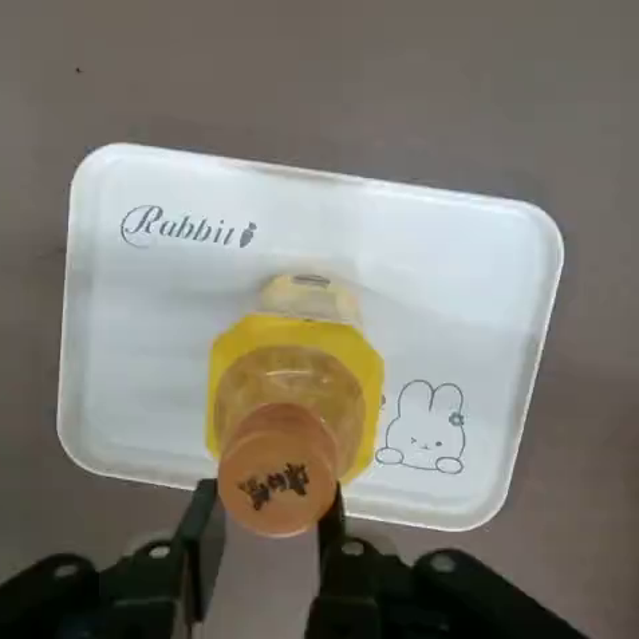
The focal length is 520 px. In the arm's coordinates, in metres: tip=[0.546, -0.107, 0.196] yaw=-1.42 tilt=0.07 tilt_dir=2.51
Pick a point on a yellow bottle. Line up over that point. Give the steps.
Yellow bottle: pixel (294, 370)
Going straight down, the gripper lands at: (272, 501)
Error right in the image ≈ 0.007 m
Error up in the image ≈ 0.037 m
Image right, in the arm's axes = (cos(yaw), sin(yaw)) = (cos(-1.42), sin(-1.42)) = (0.150, -0.989)
Image up, in the arm's axes = (-sin(yaw), cos(yaw)) = (0.989, 0.150)
Move = error right × image right + error up × image up = 0.007 × (0.150, -0.989) + 0.037 × (0.989, 0.150) = (0.038, -0.001) m
New position = tip + move = (0.546, -0.107) + (0.038, -0.001) = (0.584, -0.108) m
Length of the move = √(0.038² + (-0.001)²) = 0.038 m
Already lined up (within 0.02 m)? 0.038 ≥ 0.02, so no
